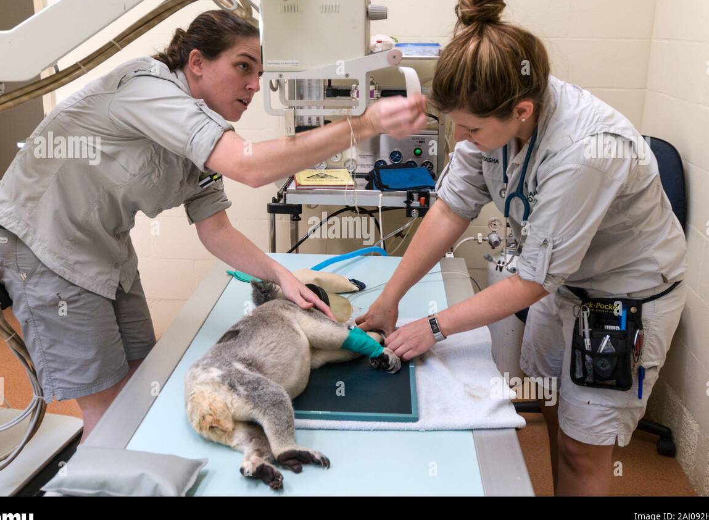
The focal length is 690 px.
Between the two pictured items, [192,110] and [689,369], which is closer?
[192,110]

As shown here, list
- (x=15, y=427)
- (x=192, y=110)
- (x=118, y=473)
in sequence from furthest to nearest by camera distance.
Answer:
(x=15, y=427) → (x=192, y=110) → (x=118, y=473)

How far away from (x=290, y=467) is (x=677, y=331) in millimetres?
2113

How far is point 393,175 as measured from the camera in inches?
120

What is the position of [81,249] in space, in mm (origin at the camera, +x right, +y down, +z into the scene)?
(-679, -27, 1717)

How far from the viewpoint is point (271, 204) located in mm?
2966

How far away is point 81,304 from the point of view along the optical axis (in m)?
1.73

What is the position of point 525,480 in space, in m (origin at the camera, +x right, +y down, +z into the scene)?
(0.30, 0.39, 1.24)

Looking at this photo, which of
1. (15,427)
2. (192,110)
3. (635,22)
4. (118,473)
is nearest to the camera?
(118,473)

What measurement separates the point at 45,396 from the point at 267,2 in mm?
1164

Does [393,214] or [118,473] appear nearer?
[118,473]

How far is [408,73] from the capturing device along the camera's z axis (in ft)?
4.14

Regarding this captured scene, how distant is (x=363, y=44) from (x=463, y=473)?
30.7 inches

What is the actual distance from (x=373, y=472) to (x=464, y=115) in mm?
747

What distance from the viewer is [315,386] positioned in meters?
1.55

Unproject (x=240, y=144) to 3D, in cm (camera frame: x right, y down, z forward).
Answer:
(-24, -24, 143)

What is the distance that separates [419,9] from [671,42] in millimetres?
1145

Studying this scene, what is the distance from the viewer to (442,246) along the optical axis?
1920 mm

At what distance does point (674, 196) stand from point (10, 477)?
2.60m

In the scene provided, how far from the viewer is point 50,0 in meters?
3.45

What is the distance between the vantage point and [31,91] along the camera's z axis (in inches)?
58.0

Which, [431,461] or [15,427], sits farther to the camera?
[15,427]

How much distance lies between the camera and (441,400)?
1.50 meters
